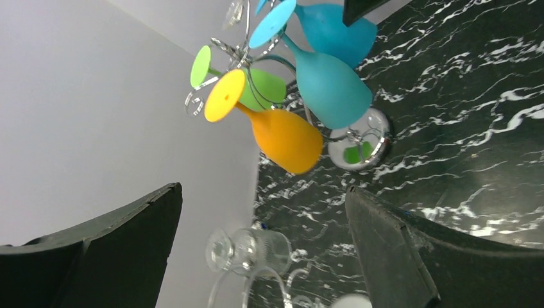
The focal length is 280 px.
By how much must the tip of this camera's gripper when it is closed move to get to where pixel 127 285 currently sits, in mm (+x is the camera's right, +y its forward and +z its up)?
(-45, -57, -26)

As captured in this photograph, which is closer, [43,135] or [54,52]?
[43,135]

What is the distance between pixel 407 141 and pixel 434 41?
216mm

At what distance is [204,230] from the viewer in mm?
687

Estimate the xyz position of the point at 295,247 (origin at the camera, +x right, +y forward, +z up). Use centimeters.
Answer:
(6.4, 62.1, -20.3)

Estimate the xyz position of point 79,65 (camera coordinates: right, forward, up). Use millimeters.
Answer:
(-418, 612, 203)

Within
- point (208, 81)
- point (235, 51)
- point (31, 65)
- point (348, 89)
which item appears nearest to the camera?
point (348, 89)

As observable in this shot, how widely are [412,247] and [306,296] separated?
533mm

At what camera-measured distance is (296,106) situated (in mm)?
821

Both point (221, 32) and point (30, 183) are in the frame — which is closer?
point (30, 183)

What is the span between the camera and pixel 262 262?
38.9cm

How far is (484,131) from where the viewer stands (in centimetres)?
41.8

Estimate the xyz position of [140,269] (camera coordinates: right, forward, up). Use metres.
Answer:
(-0.047, 0.102, -0.042)

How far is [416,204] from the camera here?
45.5cm

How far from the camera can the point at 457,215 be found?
40.3 centimetres

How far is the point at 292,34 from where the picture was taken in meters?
0.731

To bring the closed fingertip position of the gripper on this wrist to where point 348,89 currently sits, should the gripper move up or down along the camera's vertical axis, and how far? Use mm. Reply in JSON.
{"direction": "up", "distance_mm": 105}

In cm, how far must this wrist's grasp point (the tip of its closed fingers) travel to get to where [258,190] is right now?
66.6

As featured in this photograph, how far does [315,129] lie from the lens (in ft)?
1.442

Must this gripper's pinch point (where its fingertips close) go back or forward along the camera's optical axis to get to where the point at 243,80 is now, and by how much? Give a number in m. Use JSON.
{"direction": "forward", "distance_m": 0.187}

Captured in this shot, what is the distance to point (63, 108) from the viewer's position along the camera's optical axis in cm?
56.8

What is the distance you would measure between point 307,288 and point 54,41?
2.452 feet

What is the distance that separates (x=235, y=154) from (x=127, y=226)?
73.8 centimetres

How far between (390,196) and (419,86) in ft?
0.725

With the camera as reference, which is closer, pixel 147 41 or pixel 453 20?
pixel 453 20

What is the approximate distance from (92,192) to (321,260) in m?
0.483

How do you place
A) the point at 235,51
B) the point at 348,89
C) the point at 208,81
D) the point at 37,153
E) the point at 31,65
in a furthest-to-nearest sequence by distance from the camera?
the point at 31,65 → the point at 37,153 → the point at 208,81 → the point at 235,51 → the point at 348,89
